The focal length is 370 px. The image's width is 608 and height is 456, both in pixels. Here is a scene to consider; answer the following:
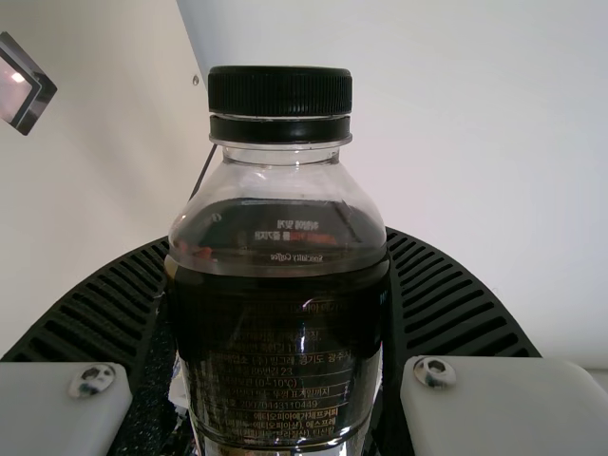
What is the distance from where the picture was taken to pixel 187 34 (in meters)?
0.502

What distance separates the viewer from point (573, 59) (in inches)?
18.36

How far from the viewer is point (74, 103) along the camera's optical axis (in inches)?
13.50

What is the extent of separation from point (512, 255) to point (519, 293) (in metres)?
0.174

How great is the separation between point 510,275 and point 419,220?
0.926ft

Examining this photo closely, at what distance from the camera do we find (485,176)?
613 mm

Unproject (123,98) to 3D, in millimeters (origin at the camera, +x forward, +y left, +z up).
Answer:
(408, 201, 137)

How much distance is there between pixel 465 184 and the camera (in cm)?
63.7

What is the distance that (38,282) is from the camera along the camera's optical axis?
0.368 metres

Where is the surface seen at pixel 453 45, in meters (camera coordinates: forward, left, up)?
(0.470, -0.191, 0.226)

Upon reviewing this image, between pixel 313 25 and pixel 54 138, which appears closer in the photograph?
pixel 54 138

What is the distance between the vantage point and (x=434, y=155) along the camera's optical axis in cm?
60.5

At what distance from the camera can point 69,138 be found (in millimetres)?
351

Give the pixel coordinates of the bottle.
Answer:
(276, 332)

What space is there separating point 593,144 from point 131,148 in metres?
0.650

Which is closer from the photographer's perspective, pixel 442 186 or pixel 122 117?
pixel 122 117

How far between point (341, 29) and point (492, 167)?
0.328m

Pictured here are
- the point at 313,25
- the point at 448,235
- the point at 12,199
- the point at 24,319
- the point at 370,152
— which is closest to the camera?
the point at 12,199
